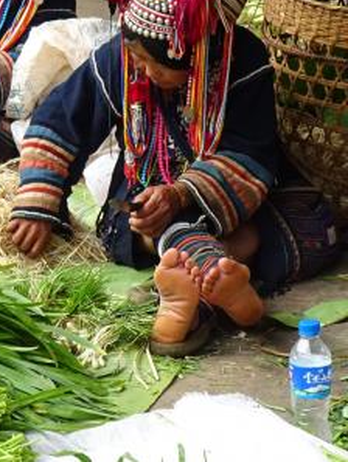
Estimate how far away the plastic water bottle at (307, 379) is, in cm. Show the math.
Edges: (310, 318), (310, 433)
Physical size ~ 23.9 cm
Apparent size = 433 - 318 = 115 px
Focal length ~ 2490 px
Distance = focal length * physical size / apparent size = 2490 * 23.9 / 115 = 517.5 cm
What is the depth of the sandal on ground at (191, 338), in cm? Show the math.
Edges: (151, 353), (213, 313)
Physical size ~ 17.3 cm
Apparent size = sqrt((213 - 151)**2 + (353 - 313)**2) = 74 px
Distance = focal length * physical size / apparent size = 2490 * 17.3 / 74 = 582.1 cm
